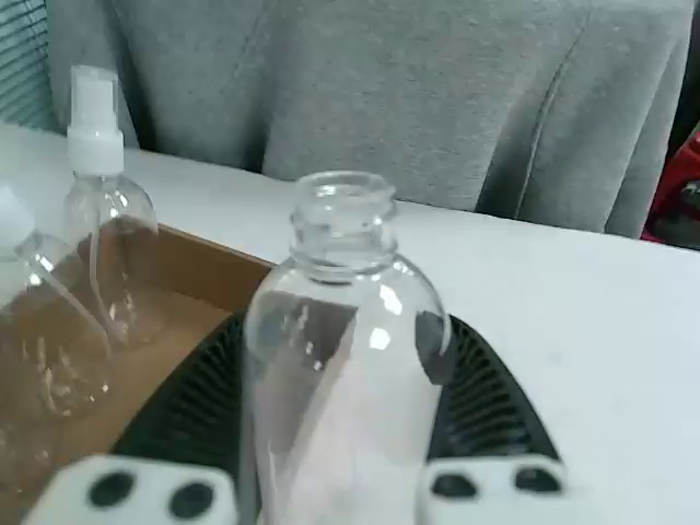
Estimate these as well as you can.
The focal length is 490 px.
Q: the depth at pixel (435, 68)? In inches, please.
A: 15.0 in
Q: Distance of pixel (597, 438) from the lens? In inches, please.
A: 12.4 in
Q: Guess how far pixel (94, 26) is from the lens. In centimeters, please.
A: 42.0 cm
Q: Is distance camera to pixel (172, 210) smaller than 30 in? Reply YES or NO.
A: YES
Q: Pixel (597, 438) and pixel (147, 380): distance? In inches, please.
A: 11.3 in
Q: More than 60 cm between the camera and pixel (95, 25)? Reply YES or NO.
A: NO
